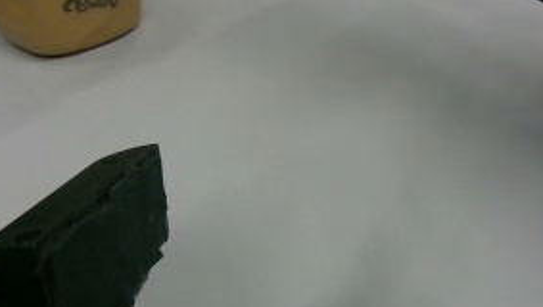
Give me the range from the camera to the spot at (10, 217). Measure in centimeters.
Seen from the camera, the spot at (10, 217) lies at a depth of 19.0 centimetres.
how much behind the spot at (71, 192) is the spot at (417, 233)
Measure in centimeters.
Relative to the camera, the spot at (417, 233) is deeper than the spot at (71, 192) by 12.5 centimetres.
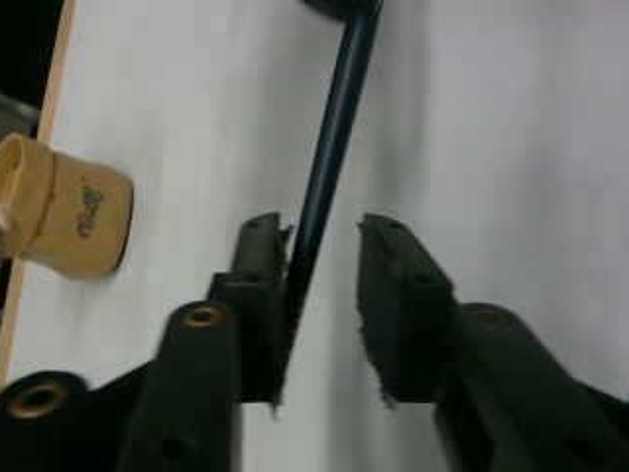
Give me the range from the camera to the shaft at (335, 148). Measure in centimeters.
Seen from the camera, the shaft at (335, 148) lies at a depth of 9.1 centimetres.
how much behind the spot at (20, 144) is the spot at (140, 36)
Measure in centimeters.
Relative to the camera, the spot at (140, 36) is deeper than the spot at (20, 144) by 8.1 centimetres.
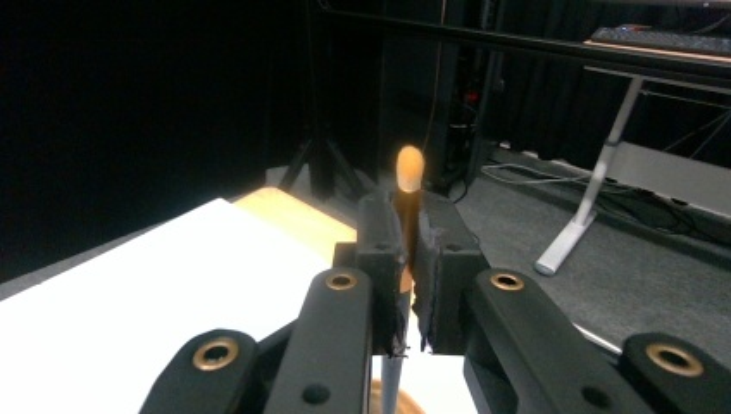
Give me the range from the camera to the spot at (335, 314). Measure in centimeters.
Seen from the camera, the spot at (335, 314) lies at a depth of 6.1 centimetres.
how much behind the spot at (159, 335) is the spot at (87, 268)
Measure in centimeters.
Relative to the camera, the spot at (87, 268) is deeper than the spot at (159, 335) by 7.9 centimetres.
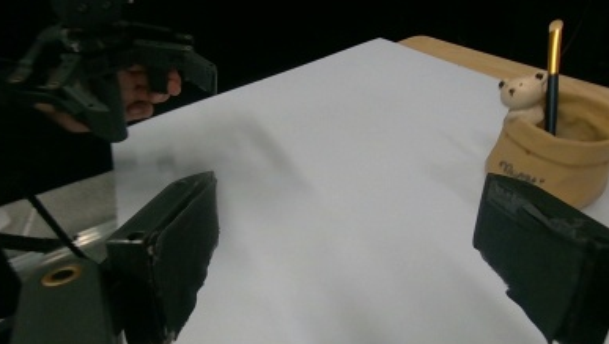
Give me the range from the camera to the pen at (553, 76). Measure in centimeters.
Seen from the camera, the pen at (553, 76) lies at a depth of 26.3 centimetres.
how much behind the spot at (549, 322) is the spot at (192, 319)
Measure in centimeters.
Relative to the camera, the spot at (192, 319) is deeper than the spot at (549, 322) by 19.0 centimetres.
